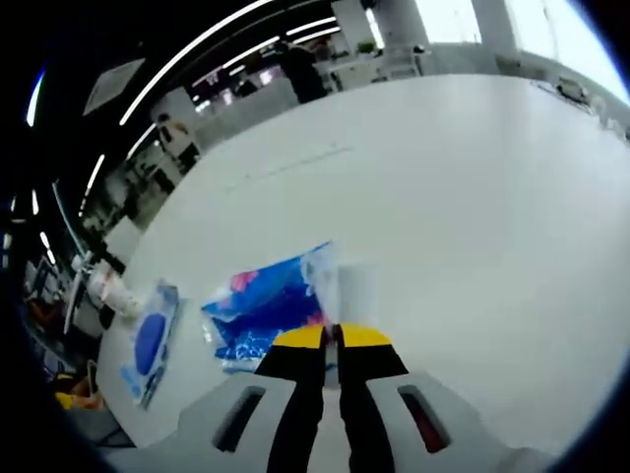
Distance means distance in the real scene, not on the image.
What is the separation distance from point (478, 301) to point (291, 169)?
347 millimetres

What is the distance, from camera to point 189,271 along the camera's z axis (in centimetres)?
28.0

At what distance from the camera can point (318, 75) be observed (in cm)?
221.0

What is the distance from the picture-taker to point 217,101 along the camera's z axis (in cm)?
277.9

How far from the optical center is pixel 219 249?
0.287 meters

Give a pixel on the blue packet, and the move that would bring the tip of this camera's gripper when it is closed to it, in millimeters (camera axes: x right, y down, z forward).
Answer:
(266,305), offset (-58, 4, 28)

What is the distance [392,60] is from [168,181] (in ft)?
14.947

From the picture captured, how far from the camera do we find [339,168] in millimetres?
313

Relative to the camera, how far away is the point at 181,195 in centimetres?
60.0

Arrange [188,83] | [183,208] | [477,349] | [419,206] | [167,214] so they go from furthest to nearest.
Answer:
[188,83] > [167,214] > [183,208] > [419,206] > [477,349]

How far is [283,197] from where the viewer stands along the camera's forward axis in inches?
12.32

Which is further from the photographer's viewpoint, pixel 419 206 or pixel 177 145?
pixel 177 145

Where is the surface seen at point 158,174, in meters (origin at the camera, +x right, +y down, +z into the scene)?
(-3.421, -1.162, 3.174)

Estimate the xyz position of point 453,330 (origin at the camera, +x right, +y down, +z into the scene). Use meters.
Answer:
(0.094, 0.073, 0.120)

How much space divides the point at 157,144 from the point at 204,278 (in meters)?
4.550

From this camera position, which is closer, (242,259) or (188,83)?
(242,259)

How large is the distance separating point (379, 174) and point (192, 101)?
421.1 cm

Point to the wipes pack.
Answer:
(148, 340)

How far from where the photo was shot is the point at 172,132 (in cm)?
246.2
